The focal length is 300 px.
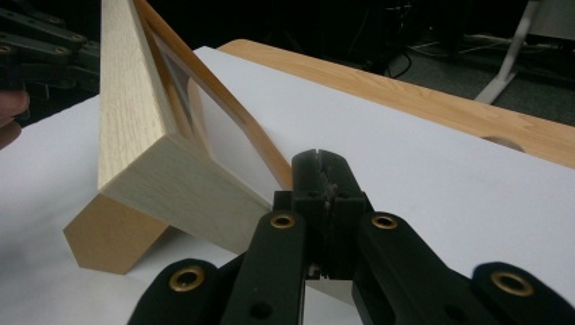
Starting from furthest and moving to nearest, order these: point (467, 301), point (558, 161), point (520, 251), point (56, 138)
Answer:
point (56, 138) > point (558, 161) > point (520, 251) > point (467, 301)

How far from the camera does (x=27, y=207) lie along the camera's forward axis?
12.72 inches

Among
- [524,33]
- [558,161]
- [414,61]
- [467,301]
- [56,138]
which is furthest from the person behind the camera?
[414,61]

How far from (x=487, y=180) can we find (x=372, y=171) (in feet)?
0.346

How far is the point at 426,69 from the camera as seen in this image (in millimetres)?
1610

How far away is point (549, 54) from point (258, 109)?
1.805 metres

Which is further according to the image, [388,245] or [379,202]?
[379,202]

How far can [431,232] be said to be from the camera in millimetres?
244

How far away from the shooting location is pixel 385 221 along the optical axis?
0.233ft

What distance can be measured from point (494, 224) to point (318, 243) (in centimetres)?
23.3

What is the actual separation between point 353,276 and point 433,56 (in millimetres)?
1934

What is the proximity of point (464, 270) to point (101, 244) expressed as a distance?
10.89 inches

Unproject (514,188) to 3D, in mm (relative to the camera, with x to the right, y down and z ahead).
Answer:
(207, 24, 266)

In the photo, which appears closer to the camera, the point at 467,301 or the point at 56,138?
the point at 467,301

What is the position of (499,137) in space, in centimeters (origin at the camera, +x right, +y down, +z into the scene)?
(24.9, -2.9, 34.3)

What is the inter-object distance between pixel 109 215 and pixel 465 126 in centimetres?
39.1

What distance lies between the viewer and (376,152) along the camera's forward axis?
32.2 centimetres

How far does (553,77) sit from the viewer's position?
1.415 meters

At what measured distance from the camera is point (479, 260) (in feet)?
0.729

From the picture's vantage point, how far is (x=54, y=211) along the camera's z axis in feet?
1.029

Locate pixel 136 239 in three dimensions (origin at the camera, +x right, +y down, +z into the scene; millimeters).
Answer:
(-113, 58, 220)

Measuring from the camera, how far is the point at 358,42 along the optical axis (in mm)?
1491

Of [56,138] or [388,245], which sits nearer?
[388,245]
